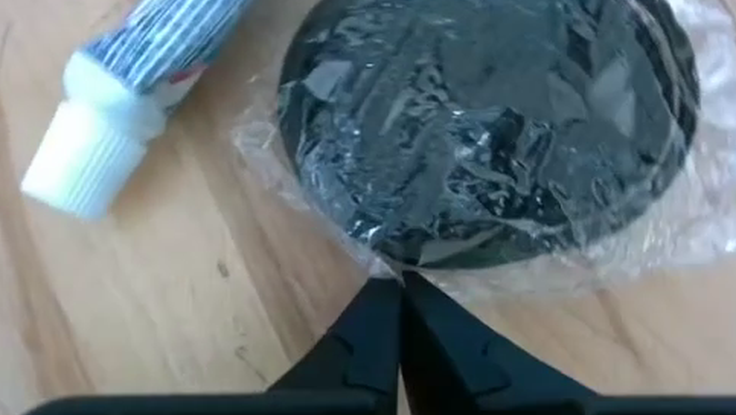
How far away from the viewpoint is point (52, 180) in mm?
86

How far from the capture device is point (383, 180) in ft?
0.322

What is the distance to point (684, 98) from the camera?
0.105 meters

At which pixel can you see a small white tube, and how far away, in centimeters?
(159, 46), 8.5 centimeters

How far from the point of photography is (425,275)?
0.336 ft

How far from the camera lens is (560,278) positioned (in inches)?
4.13

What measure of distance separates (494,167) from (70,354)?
0.088 meters

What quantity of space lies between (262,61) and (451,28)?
0.039 m

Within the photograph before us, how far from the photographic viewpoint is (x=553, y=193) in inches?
3.99

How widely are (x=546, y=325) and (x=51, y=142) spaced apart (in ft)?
0.337

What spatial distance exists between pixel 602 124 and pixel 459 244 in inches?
1.52

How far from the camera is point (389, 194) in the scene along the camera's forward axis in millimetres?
98

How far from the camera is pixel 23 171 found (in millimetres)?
87

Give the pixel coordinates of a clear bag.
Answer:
[494,106]

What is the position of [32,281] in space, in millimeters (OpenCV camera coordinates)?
(-61, 13, 86)

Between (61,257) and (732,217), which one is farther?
(732,217)

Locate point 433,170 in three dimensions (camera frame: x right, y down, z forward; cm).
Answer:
(1.3, -0.7, 9.9)
